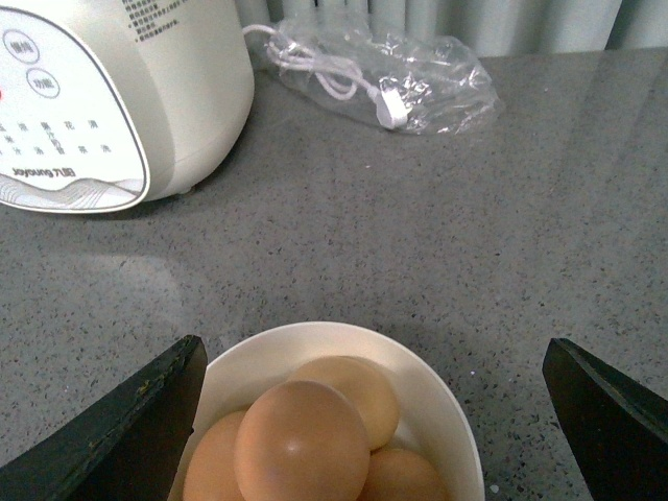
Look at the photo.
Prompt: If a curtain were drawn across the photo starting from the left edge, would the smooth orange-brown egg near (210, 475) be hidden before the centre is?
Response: yes

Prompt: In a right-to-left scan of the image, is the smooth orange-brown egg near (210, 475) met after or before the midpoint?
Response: after

